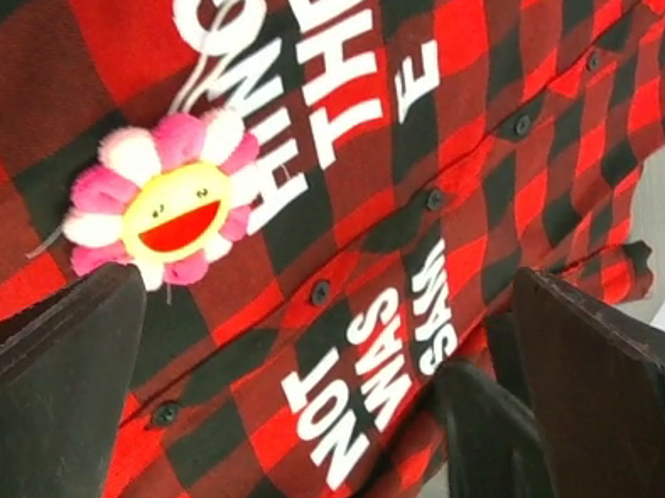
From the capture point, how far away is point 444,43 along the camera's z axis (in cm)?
30.2

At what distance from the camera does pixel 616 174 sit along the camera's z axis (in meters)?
0.528

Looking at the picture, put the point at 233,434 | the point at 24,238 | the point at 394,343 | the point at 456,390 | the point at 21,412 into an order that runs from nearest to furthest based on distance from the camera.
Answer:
the point at 21,412 → the point at 24,238 → the point at 456,390 → the point at 233,434 → the point at 394,343

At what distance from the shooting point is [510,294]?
1.602ft

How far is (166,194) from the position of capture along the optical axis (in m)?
0.208

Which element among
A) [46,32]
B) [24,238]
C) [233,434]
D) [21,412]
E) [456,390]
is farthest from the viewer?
[233,434]

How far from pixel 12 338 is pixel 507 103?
1.055ft

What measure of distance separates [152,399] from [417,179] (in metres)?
0.164

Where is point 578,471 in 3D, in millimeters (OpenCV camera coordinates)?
(41, 37, 112)

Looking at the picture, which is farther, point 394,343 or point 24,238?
point 394,343

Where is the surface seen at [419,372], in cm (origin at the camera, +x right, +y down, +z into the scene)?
(5.6, 7.9, 43.5)

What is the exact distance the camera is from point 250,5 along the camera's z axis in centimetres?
21.8

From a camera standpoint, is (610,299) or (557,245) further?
(610,299)

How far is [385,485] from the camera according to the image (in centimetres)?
43.1

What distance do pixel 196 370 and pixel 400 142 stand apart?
138 millimetres

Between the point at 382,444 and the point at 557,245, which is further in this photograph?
the point at 557,245

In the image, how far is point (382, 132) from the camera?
300 mm

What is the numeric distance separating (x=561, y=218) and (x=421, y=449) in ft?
0.658

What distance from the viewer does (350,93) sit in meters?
0.274

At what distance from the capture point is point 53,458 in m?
0.103

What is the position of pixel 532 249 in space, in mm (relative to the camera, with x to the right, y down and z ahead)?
(145, 0, 480)

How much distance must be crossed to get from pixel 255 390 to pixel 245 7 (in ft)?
0.597
